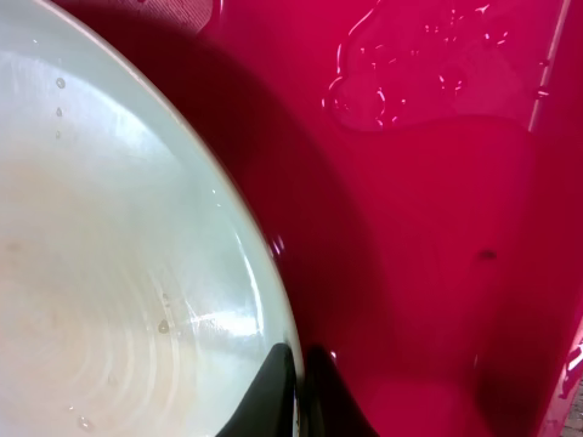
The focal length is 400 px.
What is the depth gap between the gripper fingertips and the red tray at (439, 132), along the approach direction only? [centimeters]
0.8 cm
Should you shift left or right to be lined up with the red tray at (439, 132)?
right
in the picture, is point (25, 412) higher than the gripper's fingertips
no
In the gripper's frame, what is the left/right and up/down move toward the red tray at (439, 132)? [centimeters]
2.9 cm right, then 5.3 cm up
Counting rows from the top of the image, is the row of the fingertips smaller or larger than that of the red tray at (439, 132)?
larger
